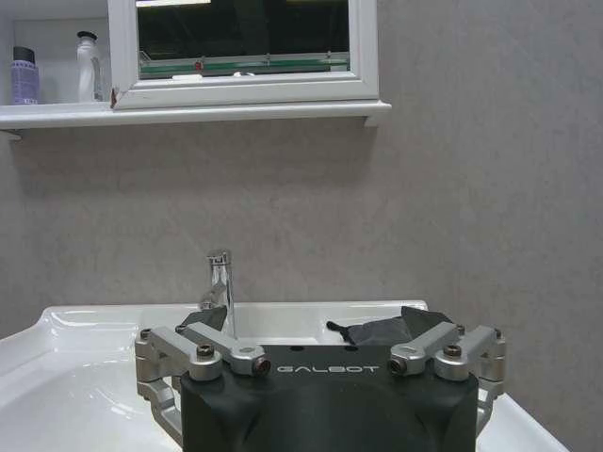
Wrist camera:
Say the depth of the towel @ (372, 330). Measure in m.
0.677 metres.
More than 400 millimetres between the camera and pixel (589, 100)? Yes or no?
Yes.
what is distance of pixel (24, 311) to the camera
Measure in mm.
805 millimetres.
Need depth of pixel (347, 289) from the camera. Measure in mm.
780 millimetres.
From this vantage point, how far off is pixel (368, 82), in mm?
647 millimetres.
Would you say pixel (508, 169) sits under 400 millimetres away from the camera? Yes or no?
No.
